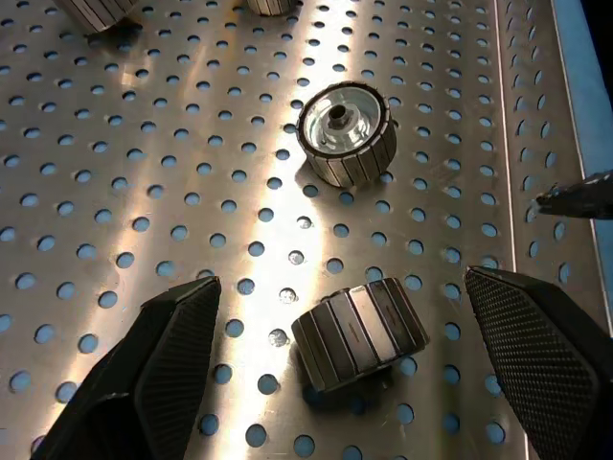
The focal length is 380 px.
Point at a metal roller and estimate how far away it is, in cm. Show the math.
Location: (346, 126)
Edges: (326, 88), (372, 179)
Span in pixels = √((372 − 326)² + (179 − 88)²) = 102 px
Actual span ≈ 4.1 cm
Distance = focal length × actual span ÷ span in pixels = 380 × 4.1 ÷ 102 = 15.3 cm
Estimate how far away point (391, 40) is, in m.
0.201
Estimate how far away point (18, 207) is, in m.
0.145
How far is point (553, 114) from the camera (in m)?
0.176
